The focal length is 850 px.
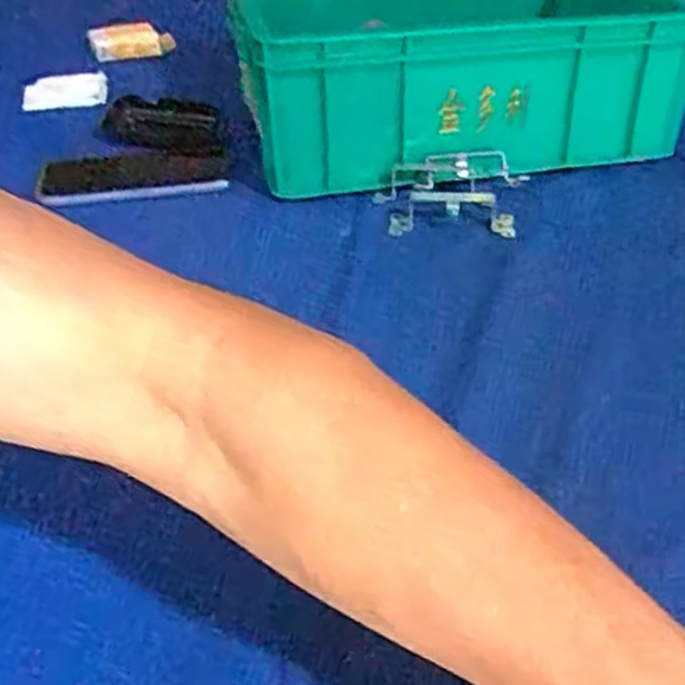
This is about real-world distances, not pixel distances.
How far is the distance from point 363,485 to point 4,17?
1.48 metres

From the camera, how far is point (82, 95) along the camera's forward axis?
3.140ft

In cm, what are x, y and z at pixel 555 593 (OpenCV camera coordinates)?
(6.6, 7.8, 26.1)

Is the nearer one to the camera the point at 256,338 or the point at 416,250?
the point at 256,338

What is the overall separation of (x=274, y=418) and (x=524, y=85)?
54.3 centimetres

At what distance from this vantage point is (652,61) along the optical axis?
0.73 m

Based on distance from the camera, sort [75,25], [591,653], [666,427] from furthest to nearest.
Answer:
[75,25], [666,427], [591,653]

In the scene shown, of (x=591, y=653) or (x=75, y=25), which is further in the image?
(x=75, y=25)

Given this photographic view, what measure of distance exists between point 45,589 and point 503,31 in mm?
529

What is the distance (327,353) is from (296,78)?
1.467 feet

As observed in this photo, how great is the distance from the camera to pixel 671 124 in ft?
2.57

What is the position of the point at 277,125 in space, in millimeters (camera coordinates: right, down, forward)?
(-54, -183, 720)

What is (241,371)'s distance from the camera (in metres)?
0.29

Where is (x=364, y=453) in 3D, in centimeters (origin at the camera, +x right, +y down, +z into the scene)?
(0.8, 3.6, 28.1)

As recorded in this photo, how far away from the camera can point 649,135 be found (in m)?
0.78

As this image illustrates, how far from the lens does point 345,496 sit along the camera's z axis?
0.924 ft

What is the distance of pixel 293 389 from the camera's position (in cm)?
29.0

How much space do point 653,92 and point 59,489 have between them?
60.8 centimetres

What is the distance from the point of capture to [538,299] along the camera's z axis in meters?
0.74

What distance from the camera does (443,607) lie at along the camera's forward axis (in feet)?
0.90

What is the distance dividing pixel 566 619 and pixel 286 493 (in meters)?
0.10

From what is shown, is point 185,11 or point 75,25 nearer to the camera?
point 185,11

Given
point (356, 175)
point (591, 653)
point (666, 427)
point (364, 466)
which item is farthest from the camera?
point (356, 175)
